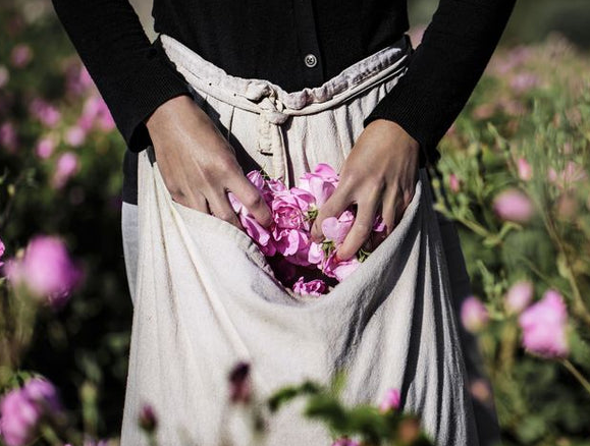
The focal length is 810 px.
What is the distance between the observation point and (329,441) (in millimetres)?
945

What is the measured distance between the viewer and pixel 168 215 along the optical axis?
40.6 inches

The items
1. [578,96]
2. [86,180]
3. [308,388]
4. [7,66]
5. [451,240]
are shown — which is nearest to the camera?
[308,388]

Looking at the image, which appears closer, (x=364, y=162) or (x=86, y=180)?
(x=364, y=162)

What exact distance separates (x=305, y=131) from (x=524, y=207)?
757 mm

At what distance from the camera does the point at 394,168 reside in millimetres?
1002

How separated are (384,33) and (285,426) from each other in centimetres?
54

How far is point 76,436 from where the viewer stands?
104 centimetres

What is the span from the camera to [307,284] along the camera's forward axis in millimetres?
1022

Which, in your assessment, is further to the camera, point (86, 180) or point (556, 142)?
point (86, 180)

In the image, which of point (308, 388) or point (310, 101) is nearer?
point (308, 388)

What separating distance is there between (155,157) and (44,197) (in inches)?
73.1

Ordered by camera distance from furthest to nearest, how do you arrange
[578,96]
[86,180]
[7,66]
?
[7,66] > [86,180] > [578,96]

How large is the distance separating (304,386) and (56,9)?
70 centimetres

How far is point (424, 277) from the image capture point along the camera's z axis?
105cm

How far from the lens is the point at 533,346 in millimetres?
1243

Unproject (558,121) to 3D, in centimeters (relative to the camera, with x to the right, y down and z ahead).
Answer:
(56, -21, 171)

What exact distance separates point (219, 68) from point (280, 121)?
0.12 metres

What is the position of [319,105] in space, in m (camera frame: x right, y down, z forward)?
(0.03, -0.16, 1.06)

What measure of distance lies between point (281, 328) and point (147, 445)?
233 mm

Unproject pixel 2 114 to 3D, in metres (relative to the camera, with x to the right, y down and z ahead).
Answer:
(-1.07, -0.40, 2.93)

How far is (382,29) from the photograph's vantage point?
3.65ft

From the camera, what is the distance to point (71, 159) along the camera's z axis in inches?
106
